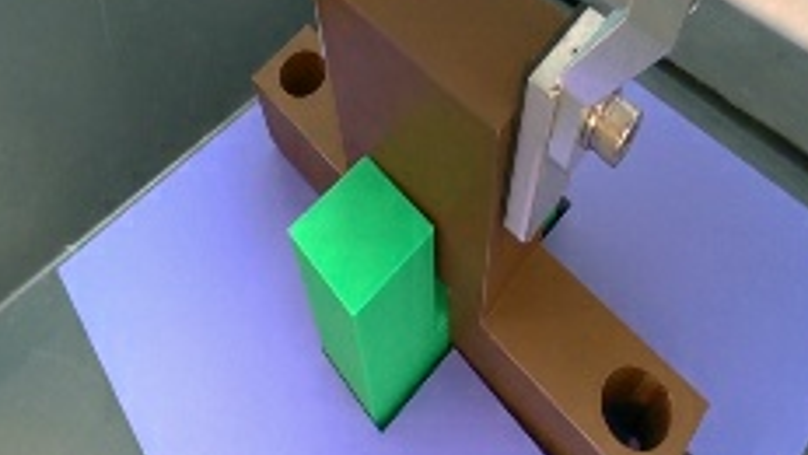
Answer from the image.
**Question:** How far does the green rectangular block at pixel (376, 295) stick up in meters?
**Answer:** 0.054 m

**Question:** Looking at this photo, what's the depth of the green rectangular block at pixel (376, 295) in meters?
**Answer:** 0.143 m

